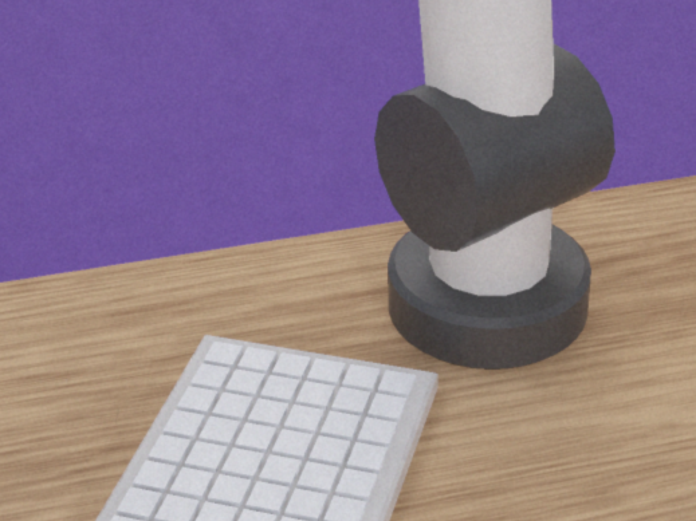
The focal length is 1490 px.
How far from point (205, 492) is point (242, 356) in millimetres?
102

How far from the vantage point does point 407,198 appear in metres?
0.781

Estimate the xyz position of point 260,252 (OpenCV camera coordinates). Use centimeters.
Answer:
(-5.2, -0.5, 89.4)

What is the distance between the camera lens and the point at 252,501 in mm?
699

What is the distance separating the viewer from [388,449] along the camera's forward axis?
73.1 centimetres

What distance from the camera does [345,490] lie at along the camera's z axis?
70.4 cm

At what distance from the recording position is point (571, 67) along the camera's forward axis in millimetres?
765

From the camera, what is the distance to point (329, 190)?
2655 mm

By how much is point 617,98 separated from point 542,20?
2.233 metres

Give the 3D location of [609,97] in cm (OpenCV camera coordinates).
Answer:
(51.5, -32.2, 291.2)

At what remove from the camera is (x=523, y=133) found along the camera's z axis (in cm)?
73.8

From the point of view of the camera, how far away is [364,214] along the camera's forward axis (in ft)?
8.494

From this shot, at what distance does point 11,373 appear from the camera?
807mm

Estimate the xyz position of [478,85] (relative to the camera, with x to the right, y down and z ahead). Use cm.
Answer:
(6.4, -8.6, 72.8)

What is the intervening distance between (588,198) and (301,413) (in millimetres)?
280
